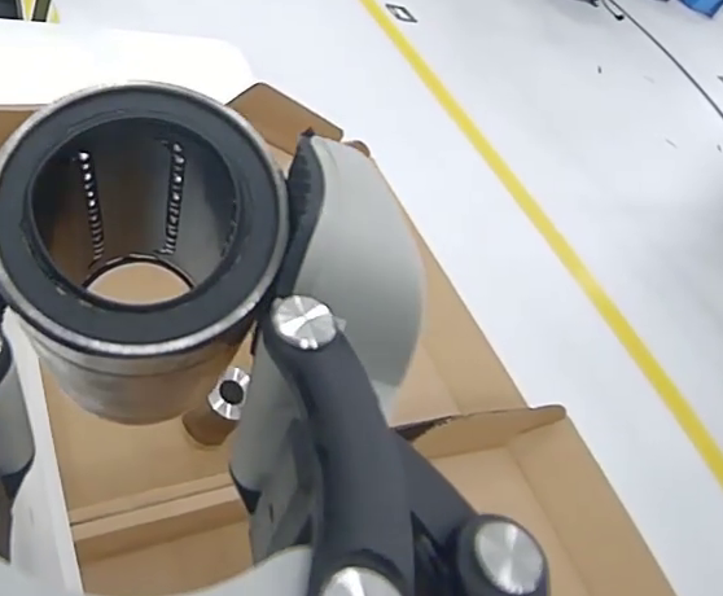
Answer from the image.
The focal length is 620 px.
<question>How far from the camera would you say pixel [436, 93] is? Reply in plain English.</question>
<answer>Pixel [436, 93] sits about 2.16 m away.</answer>
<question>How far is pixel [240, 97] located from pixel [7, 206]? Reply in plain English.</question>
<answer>0.49 m or so.</answer>
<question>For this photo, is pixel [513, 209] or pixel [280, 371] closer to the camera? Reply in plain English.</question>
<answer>Should be pixel [280, 371].</answer>
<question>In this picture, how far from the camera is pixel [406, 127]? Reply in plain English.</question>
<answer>It's about 1.95 m away.</answer>
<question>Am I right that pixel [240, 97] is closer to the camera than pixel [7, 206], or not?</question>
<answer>Nope</answer>
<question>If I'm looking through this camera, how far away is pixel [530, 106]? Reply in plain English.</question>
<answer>Depth: 2.43 m.</answer>
